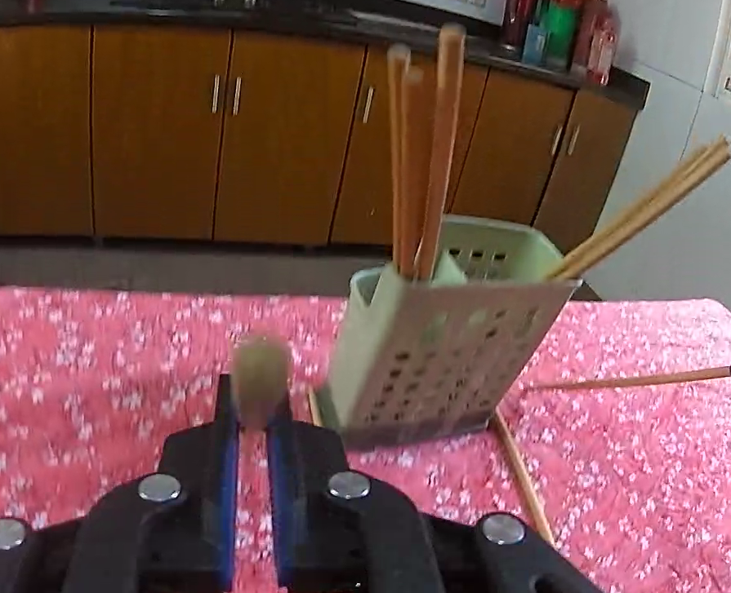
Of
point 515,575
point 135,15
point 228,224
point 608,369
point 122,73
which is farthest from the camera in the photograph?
point 228,224

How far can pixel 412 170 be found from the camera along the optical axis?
0.607 ft

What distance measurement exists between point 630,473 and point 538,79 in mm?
1453

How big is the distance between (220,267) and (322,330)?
117.0 centimetres

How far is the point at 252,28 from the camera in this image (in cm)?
115.4

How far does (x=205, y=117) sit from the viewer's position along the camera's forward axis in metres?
1.26

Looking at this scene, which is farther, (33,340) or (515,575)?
(33,340)

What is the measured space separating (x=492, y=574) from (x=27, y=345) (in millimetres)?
355

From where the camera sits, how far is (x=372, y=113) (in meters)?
1.41

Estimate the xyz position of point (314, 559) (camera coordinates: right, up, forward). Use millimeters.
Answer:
(-6, -39, 66)

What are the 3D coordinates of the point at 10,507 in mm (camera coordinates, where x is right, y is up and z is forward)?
(-188, -124, 208)

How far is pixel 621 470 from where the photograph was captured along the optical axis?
363 mm

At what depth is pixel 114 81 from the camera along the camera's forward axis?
1.11 m

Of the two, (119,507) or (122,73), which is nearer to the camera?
(119,507)

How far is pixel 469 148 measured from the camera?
1577 mm

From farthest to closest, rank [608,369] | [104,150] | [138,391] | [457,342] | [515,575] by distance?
[104,150] > [608,369] > [138,391] > [457,342] > [515,575]

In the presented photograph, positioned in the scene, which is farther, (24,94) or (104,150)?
(104,150)

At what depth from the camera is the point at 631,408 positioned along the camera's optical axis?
0.43m

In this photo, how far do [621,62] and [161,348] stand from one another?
2.10 meters

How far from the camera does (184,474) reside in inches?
3.12

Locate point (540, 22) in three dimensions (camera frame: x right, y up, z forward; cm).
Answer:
(78.0, 108.5, 176.2)

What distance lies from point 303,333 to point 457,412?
0.455 ft

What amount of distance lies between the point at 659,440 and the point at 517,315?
0.858ft
